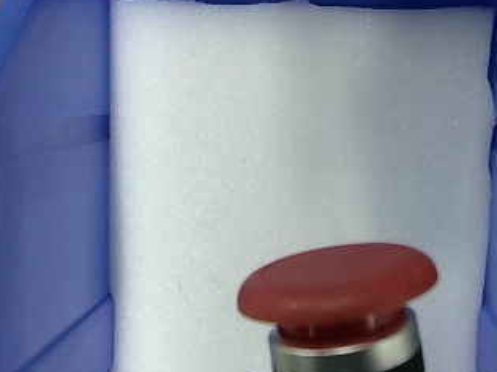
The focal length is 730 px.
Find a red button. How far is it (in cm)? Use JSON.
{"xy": [330, 295], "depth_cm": 12.4}
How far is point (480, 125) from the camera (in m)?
0.32
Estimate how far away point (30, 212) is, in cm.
25.4
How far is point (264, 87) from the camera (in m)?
0.32
